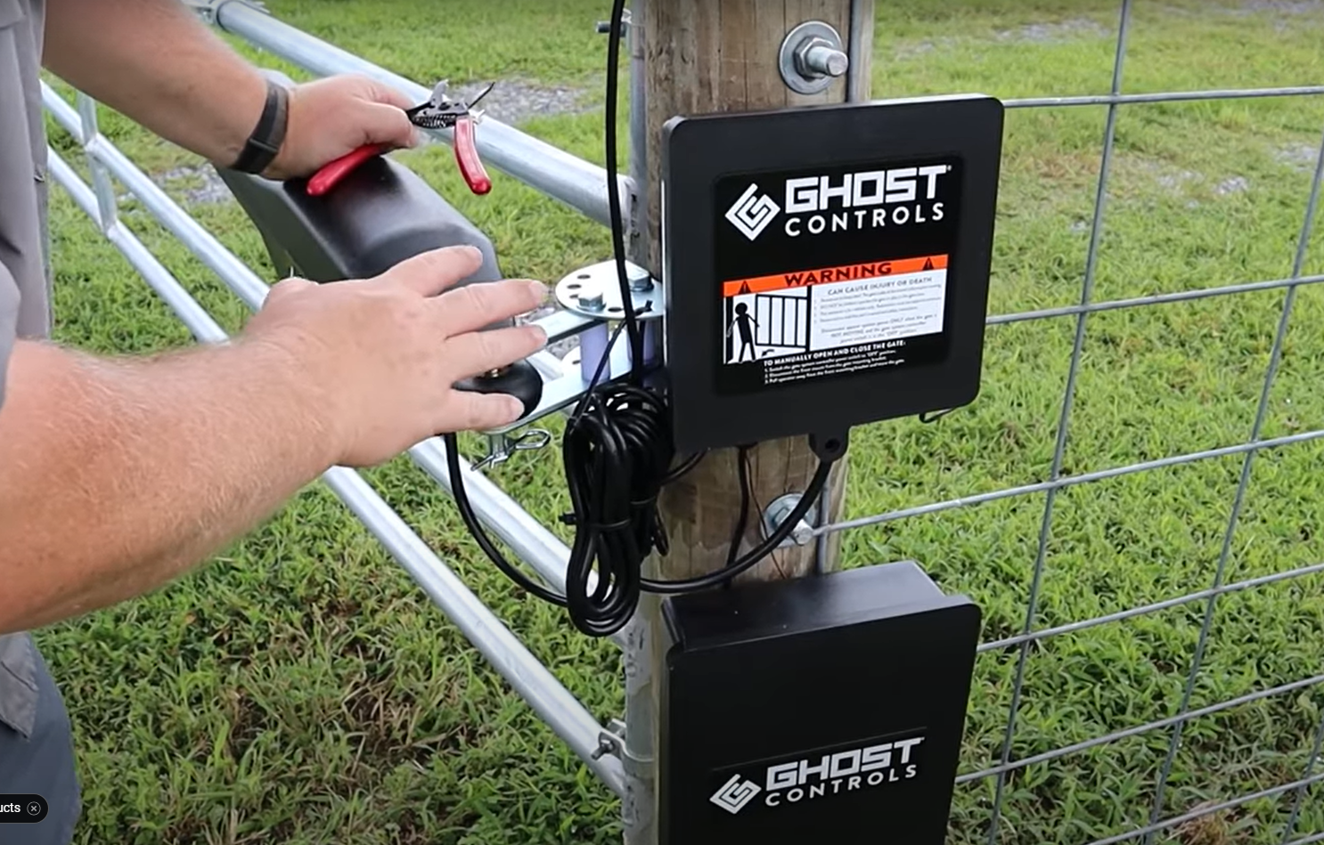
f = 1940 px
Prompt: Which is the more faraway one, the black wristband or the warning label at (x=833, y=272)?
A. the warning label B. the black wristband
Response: B. the black wristband

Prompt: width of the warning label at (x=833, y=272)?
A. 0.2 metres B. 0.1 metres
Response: A. 0.2 metres

